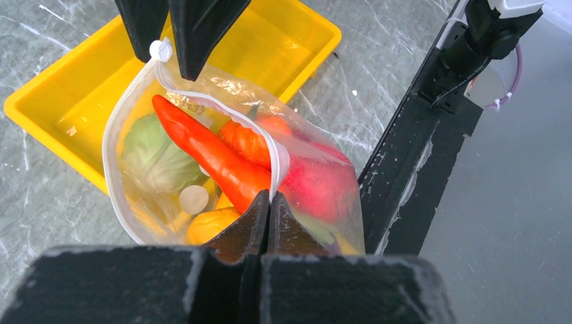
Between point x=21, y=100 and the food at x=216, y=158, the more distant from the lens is point x=21, y=100.
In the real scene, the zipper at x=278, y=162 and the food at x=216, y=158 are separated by 9.1 cm, point to point.
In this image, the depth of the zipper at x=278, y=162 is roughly 16.0 cm.
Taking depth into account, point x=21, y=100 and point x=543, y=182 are 74.7 cm apart.
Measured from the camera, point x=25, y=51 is 40.8 cm away.
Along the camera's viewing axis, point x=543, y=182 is 47.4 cm out.
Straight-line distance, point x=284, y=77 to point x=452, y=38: 33.4 cm.
